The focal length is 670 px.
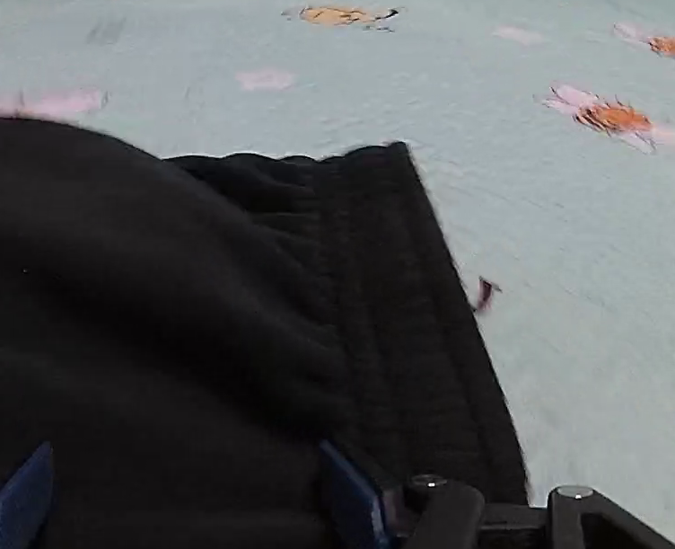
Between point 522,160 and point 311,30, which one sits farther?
point 311,30

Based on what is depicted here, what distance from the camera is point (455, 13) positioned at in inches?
31.55

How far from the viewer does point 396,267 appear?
180 mm

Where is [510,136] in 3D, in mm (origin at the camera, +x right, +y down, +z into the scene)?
(133, -103, 488)

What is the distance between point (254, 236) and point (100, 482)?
0.082m

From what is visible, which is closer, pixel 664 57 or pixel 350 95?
pixel 350 95

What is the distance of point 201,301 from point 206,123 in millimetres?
338

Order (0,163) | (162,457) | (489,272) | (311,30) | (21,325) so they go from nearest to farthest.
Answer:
(162,457) < (21,325) < (0,163) < (489,272) < (311,30)

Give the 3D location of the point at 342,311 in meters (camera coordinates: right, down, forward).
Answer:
(0.001, 0.009, 0.173)

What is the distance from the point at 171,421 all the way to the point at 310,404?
3.2 centimetres

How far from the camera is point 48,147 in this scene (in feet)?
0.751

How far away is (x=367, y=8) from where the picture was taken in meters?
0.798

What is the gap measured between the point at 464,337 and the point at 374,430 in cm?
3.3

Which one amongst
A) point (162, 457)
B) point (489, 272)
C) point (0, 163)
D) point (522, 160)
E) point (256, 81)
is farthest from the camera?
point (256, 81)

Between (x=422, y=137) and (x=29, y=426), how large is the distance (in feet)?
1.254

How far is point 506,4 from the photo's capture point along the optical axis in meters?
0.878

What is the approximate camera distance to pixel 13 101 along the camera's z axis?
0.511 meters

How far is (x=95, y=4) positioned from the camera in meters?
0.798

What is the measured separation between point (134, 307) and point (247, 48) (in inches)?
20.61

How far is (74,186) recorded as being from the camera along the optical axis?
0.665 feet

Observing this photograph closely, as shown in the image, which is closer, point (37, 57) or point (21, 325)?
point (21, 325)

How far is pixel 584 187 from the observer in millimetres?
428

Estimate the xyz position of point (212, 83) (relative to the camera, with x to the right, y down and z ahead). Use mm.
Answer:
(-103, -165, 551)
